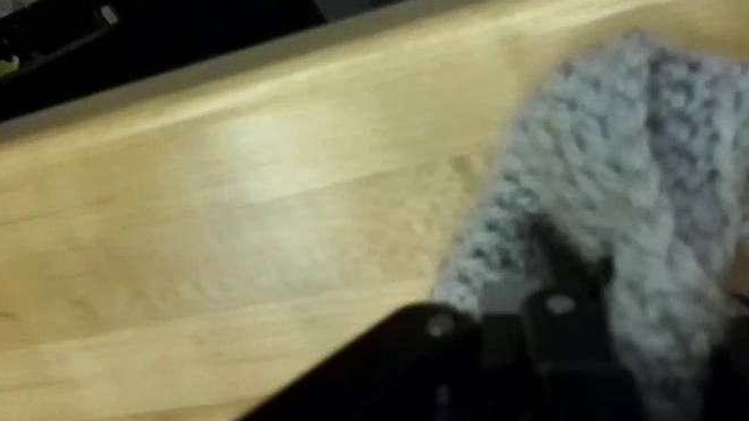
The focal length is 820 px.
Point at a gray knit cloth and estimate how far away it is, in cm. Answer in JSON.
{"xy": [655, 156], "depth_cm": 13.2}
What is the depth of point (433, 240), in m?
0.181
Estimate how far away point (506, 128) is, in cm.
15.0
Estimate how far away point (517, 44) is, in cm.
15.7
